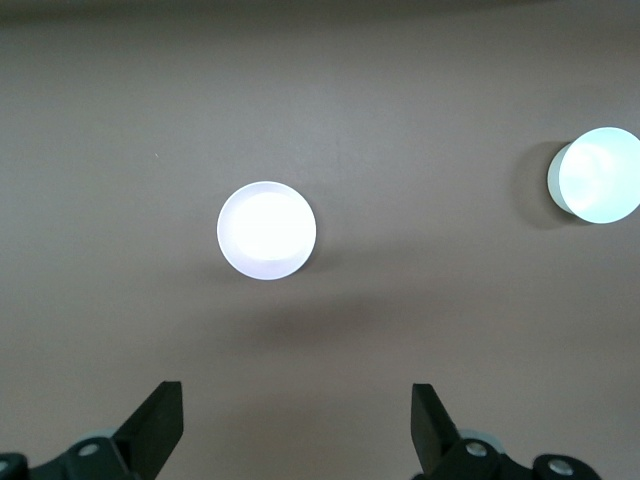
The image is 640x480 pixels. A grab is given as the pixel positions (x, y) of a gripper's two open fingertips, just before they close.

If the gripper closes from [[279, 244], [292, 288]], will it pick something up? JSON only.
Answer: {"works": true}

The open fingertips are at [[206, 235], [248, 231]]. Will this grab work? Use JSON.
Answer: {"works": true}

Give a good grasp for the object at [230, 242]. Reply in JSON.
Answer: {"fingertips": [[284, 252], [299, 274]]}

